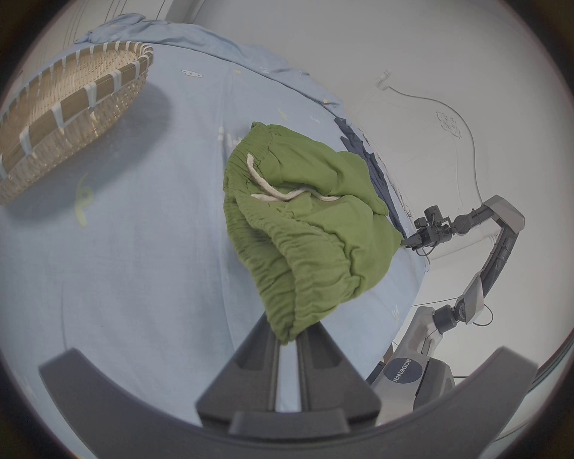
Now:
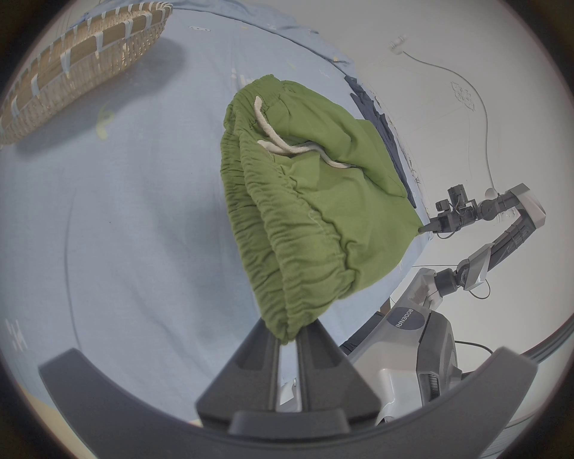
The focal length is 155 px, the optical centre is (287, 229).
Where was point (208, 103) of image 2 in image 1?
[193, 178]
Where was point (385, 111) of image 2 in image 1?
[374, 149]
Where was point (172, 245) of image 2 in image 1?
[165, 349]
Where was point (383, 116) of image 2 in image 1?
[372, 155]
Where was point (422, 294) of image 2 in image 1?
[422, 335]
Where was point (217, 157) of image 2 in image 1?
[203, 248]
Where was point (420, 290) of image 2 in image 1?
[419, 331]
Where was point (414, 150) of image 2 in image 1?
[404, 184]
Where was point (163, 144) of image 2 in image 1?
[146, 236]
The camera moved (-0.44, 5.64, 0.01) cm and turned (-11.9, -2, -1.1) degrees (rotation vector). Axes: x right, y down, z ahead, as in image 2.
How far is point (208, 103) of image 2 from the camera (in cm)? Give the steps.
Match in image 1: (193, 178)
Lens distortion: too large to triangulate
Depth by eye ≈ 13.3 cm
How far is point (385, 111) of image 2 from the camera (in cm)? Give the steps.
Match in image 1: (374, 149)
Lens distortion: too large to triangulate
Depth by eye ≈ 80.0 cm
